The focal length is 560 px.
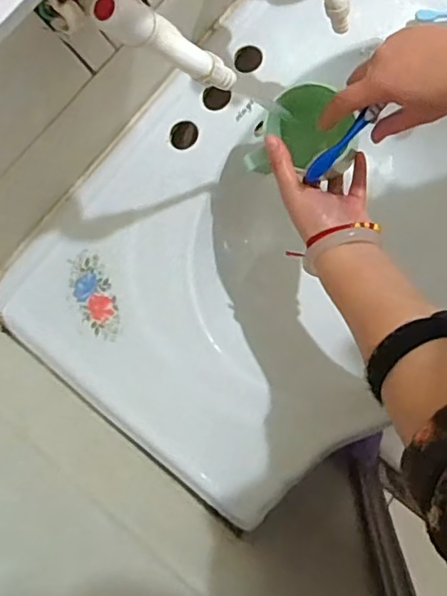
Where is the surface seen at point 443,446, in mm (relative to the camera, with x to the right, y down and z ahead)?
(133, 84, 340)

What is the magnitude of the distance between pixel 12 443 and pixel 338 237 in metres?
0.286

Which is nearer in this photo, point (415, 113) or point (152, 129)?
point (415, 113)

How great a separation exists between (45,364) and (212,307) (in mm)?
167

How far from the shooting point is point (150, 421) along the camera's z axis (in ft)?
1.961

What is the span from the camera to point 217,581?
1.617ft

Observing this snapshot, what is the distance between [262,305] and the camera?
64.1cm

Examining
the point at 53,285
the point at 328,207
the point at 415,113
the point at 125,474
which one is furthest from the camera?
the point at 53,285

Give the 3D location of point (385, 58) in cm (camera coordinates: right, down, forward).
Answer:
(12.9, -19.3, 40.9)

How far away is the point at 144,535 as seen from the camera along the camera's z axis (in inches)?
19.24

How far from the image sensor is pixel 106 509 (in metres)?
0.487

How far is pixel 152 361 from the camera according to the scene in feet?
1.955

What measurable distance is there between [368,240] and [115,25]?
261 mm

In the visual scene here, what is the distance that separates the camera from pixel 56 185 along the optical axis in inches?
23.28

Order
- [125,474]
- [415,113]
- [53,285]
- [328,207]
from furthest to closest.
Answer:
[53,285] > [125,474] > [328,207] > [415,113]

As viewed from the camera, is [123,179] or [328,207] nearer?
[328,207]

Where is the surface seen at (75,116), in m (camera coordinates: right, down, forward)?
(-0.145, -0.189, 0.577)

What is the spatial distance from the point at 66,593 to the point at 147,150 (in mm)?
379

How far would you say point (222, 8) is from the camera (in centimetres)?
56.9

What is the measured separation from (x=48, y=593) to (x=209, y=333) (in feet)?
0.828

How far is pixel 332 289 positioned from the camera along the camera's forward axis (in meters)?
0.465

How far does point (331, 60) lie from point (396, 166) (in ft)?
0.510

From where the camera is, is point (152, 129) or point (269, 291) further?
point (269, 291)
